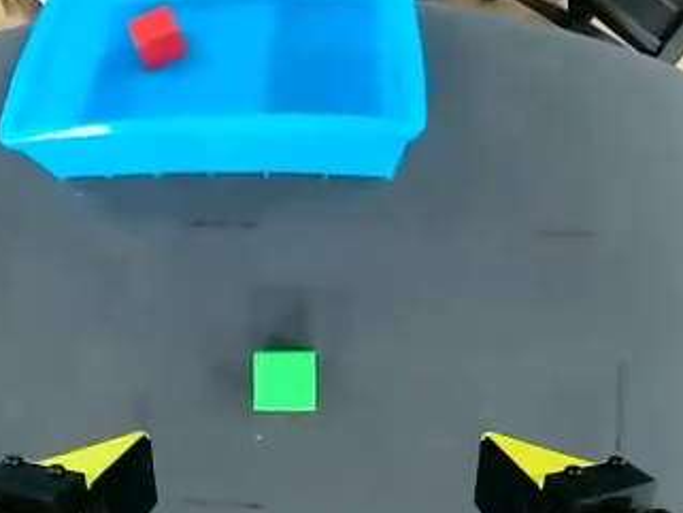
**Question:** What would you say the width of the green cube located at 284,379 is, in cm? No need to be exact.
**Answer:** About 3 cm across.

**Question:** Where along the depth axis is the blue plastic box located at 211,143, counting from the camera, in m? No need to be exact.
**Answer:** Close to 0.21 m.

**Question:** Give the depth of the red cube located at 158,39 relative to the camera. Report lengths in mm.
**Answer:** Maybe 239 mm.

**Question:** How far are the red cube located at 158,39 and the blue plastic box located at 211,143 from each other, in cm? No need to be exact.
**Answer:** roughly 10 cm

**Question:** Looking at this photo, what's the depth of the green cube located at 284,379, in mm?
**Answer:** The green cube located at 284,379 sits about 211 mm away.

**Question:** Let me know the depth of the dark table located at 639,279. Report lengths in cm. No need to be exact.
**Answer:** 26 cm, roughly.

